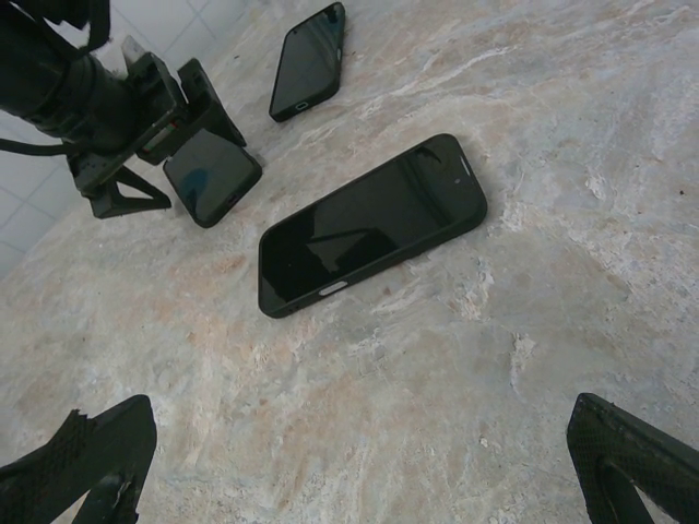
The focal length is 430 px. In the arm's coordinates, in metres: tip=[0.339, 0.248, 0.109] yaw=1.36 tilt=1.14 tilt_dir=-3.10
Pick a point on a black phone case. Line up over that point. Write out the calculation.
Black phone case: at (289, 111)
Going straight down, the gripper lands at: (488, 482)
Offset right in the picture ~ -0.120 m
Offset up in the picture ~ 0.308 m
Picture right, in the arm's axes = (cos(yaw), sin(yaw)) = (cos(1.36), sin(1.36)) = (0.209, 0.978)
Picture up, in the arm's axes = (-sin(yaw), cos(yaw)) = (-0.978, 0.209)
Move = offset right * picture right + offset up * picture up = -0.120 * (0.209, 0.978) + 0.308 * (-0.978, 0.209) = (-0.326, -0.053) m
New position = tip + move = (0.339, 0.248) + (-0.326, -0.053) = (0.013, 0.195) m
Length of the move = sqrt((-0.326)**2 + (-0.053)**2) = 0.330 m
Lined up before moving (within 0.02 m)? 0.330 >= 0.02, so no
